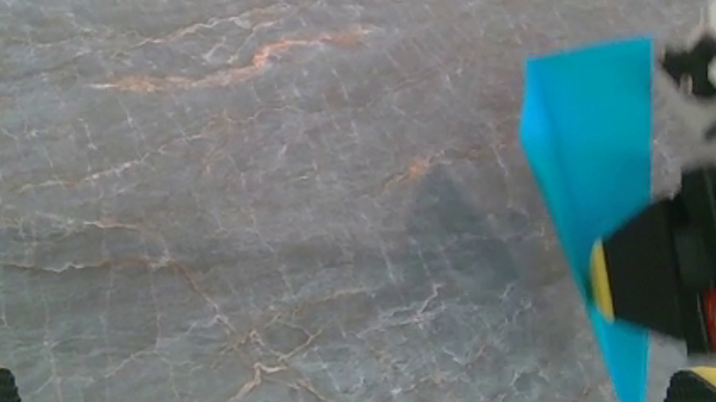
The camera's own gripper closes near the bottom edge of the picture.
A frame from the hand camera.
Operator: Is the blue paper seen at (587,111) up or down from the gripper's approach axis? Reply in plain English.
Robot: Move down.
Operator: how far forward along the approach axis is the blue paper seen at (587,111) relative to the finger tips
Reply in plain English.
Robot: Around 219 mm forward.
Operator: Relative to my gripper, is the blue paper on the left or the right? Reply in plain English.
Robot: Right, judging by the image.
